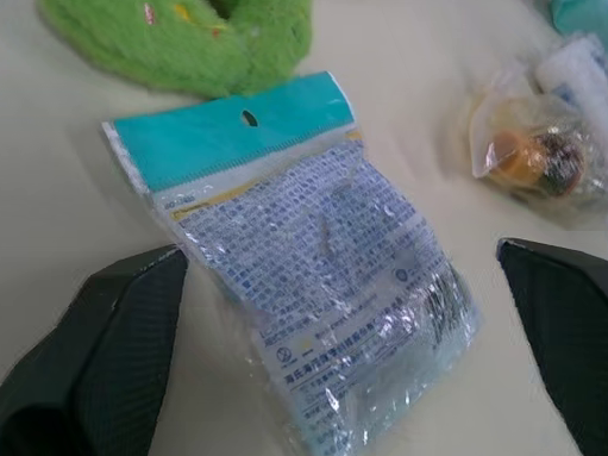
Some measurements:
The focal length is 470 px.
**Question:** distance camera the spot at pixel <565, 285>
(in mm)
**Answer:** Its depth is about 77 millimeters.

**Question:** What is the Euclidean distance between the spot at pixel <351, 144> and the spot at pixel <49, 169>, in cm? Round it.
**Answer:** That's roughly 8 centimeters.

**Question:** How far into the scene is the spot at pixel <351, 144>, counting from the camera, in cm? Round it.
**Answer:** About 13 centimeters from the camera.

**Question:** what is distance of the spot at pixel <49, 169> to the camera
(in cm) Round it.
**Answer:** That's 10 centimeters.

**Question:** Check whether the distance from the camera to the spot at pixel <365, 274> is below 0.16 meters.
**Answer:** yep

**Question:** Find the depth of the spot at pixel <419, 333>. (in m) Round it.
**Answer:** 0.11 meters from the camera.

